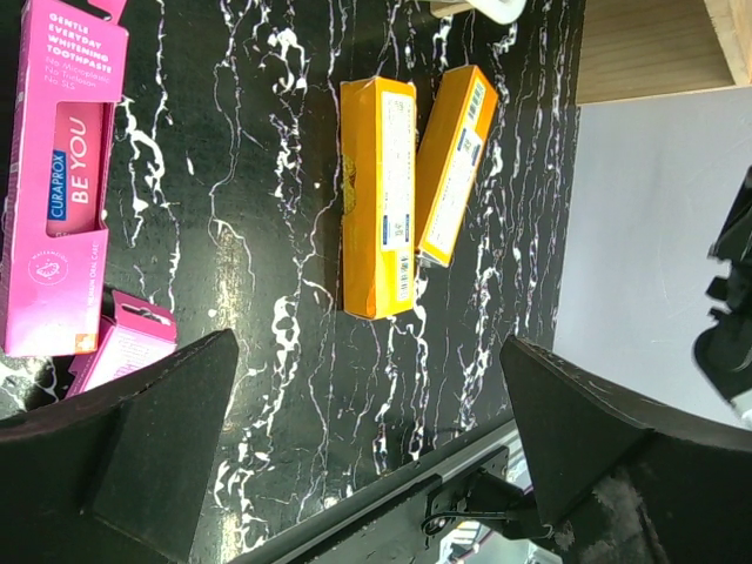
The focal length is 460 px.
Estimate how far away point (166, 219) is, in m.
0.276
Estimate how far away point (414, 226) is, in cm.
38.9
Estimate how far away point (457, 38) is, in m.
0.465
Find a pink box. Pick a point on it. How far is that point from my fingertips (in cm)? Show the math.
Where the fingertips would meet: pixel (371, 345), depth ≈ 14.9 cm
Pink box: pixel (72, 49), depth ≈ 20.2 cm
Ahead = object depth − fingertip depth = 20.2 − 14.9 = 5.3 cm
Right of the fingertips ≈ -13.5 cm
Down from the fingertips ≈ -12.5 cm
Straight-line distance = √(ahead² + right² + down²) = √(5.3² + (-13.5)² + (-12.5)²) = 19.1 cm
